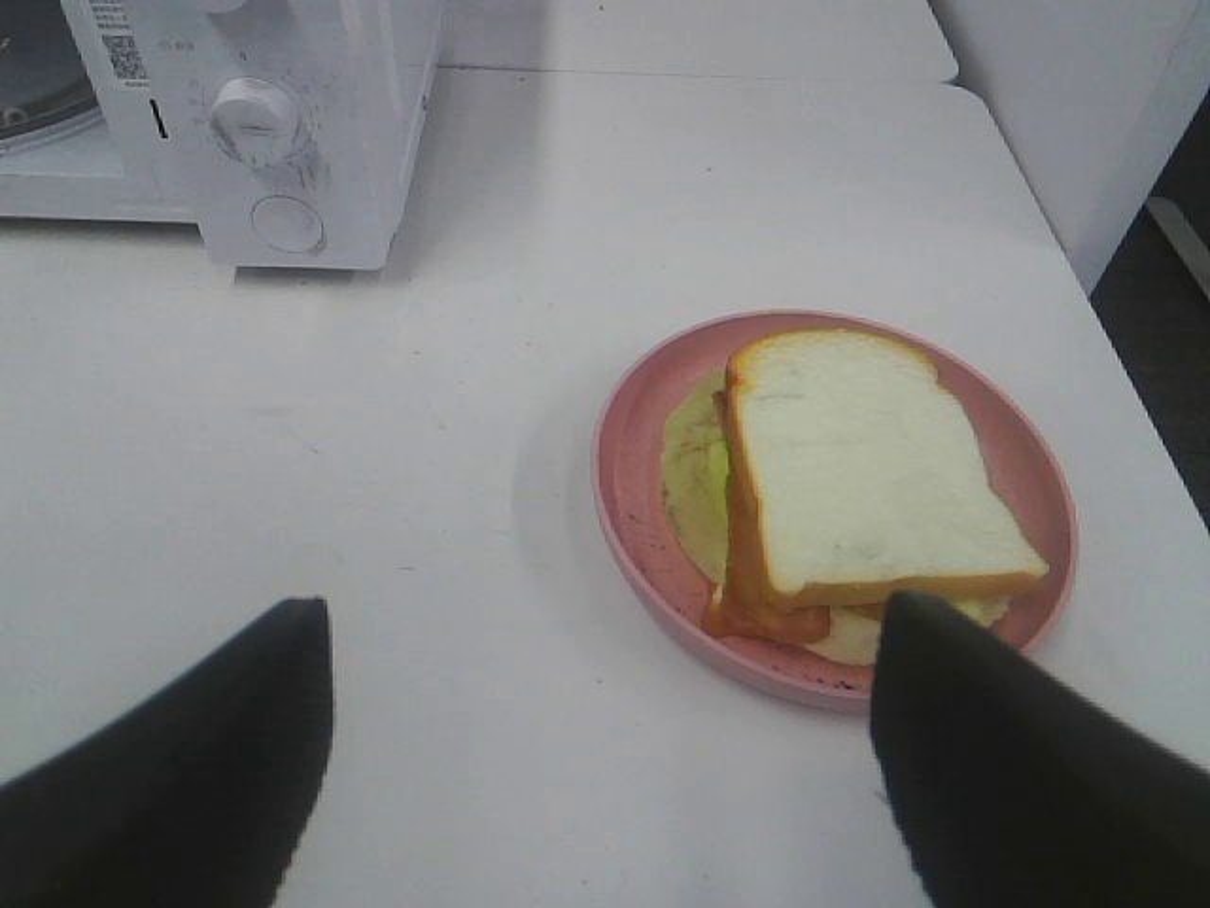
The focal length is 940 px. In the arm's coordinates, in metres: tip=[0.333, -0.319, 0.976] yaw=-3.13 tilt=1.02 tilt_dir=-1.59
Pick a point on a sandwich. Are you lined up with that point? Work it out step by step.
Sandwich: at (861, 492)
Where the gripper would land if it went straight down: below the picture
Error right in the picture: about 0.118 m
Error up in the picture: about 0.157 m
Picture right, in the arm's axes = (cos(yaw), sin(yaw)) = (cos(-3.13), sin(-3.13)) = (-1.000, -0.012)
Picture up, in the arm's axes = (-sin(yaw), cos(yaw)) = (0.012, -1.000)
Move = error right * picture right + error up * picture up = 0.118 * (-1.000, -0.012) + 0.157 * (0.012, -1.000) = (-0.116, -0.158) m
New position = tip + move = (0.333, -0.319) + (-0.116, -0.158) = (0.217, -0.477) m
Length of the move = sqrt((-0.116)^2 + (-0.158)^2) = 0.196 m
Lined up (within 0.02 m)? 0.196 >= 0.02, so no
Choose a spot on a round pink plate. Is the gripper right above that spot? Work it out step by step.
Round pink plate: at (634, 483)
Where the gripper would land if it went straight down: below the picture
Error right in the picture: about 0.032 m
Error up in the picture: about 0.189 m
Picture right, in the arm's axes = (cos(yaw), sin(yaw)) = (cos(-3.13), sin(-3.13)) = (-1.000, -0.012)
Picture up, in the arm's axes = (-sin(yaw), cos(yaw)) = (0.012, -1.000)
Move = error right * picture right + error up * picture up = 0.032 * (-1.000, -0.012) + 0.189 * (0.012, -1.000) = (-0.030, -0.189) m
New position = tip + move = (0.333, -0.319) + (-0.030, -0.189) = (0.303, -0.508) m
Length of the move = sqrt((-0.030)^2 + (-0.189)^2) = 0.191 m
Lined up (within 0.02 m)? 0.191 >= 0.02, so no
